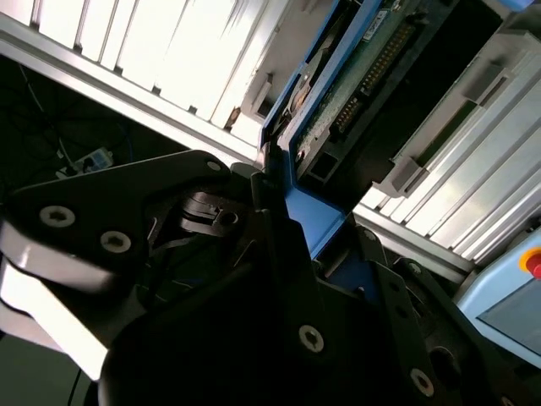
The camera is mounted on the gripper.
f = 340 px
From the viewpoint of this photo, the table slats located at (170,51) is 31.7cm away.
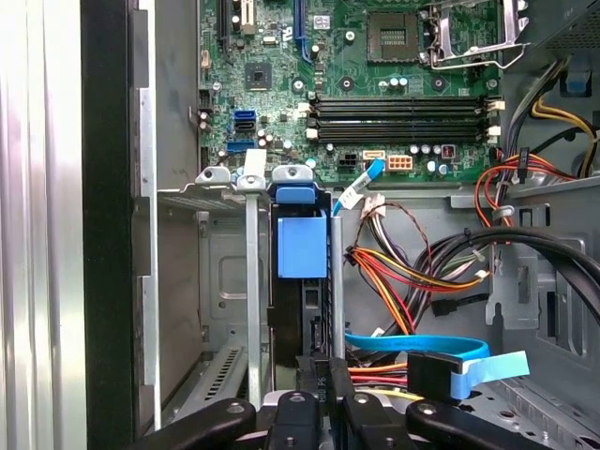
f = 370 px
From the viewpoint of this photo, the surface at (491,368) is 12.1cm away.
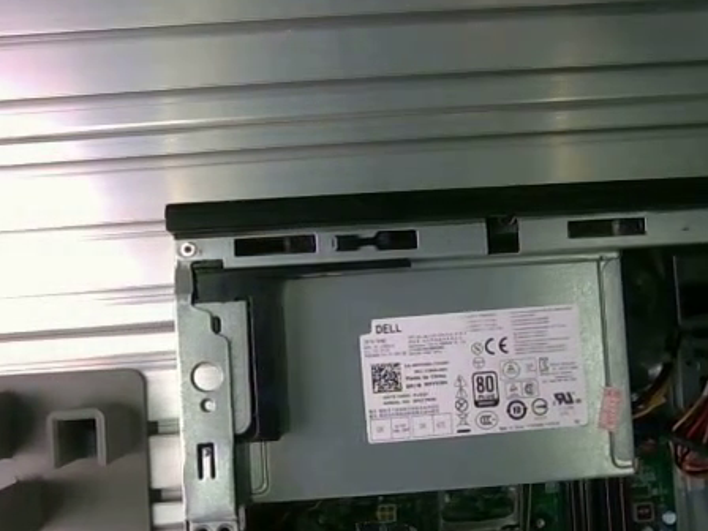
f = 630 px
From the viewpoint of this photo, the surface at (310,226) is 20.8cm away.
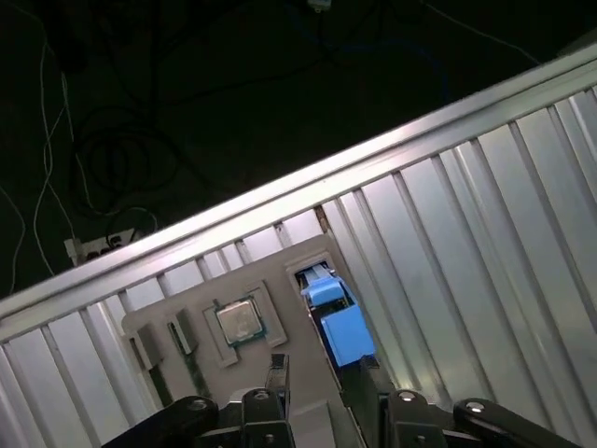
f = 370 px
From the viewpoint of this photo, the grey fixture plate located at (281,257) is 33.7cm away.
